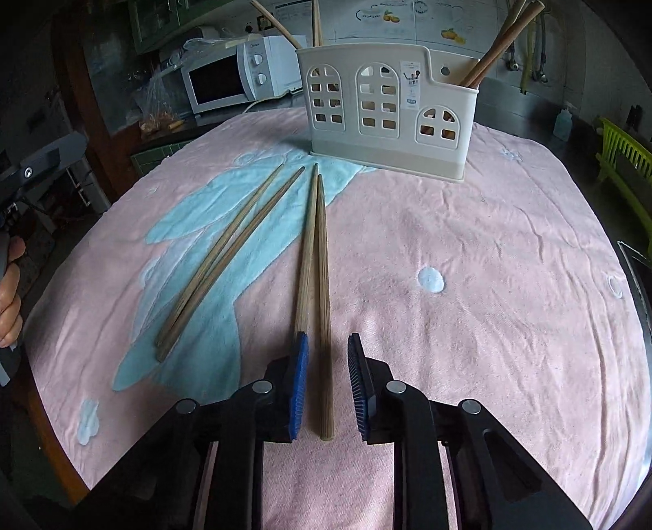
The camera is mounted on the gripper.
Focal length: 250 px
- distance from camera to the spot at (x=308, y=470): 3.8 inches
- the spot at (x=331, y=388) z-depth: 4.8 inches
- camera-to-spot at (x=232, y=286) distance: 6.9 inches
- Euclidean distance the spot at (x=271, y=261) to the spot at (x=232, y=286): 1.4 inches
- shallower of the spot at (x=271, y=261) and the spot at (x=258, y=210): The spot at (x=271, y=261)
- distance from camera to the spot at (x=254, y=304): 6.5 inches
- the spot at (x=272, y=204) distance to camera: 9.0 inches
